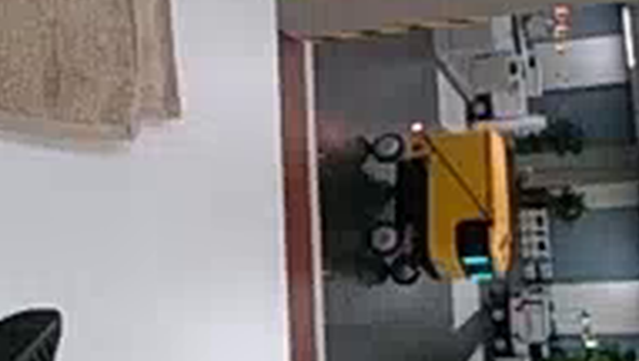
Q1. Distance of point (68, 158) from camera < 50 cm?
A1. yes

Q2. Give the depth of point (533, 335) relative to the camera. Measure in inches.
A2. 356.7 in

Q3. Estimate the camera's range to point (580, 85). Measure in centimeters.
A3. 1133.5 cm

